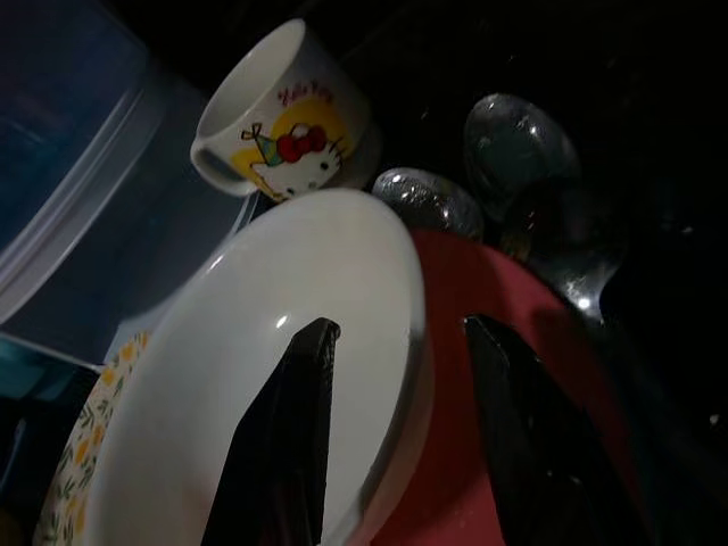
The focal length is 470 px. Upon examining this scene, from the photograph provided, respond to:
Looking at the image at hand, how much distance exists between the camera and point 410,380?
10.9cm

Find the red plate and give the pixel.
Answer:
[447,421]

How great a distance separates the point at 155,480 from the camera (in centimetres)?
17.6

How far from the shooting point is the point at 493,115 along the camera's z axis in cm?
19.9

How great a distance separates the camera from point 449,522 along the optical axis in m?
0.119

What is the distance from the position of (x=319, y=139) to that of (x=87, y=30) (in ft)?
0.710

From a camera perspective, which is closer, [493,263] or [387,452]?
[387,452]

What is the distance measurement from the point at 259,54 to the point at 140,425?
210 millimetres

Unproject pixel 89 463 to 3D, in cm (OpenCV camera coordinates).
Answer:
(-19.1, 13.3, 31.8)

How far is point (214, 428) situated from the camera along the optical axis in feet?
0.643

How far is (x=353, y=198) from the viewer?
0.540 ft

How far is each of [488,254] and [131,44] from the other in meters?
0.312

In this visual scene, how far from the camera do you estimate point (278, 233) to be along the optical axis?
7.73 inches

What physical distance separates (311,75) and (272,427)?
202 millimetres

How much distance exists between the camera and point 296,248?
195mm

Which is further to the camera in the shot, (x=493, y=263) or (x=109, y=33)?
(x=109, y=33)

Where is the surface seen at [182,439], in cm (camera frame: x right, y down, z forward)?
(-7.6, 7.0, 19.1)

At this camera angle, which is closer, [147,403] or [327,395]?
[327,395]
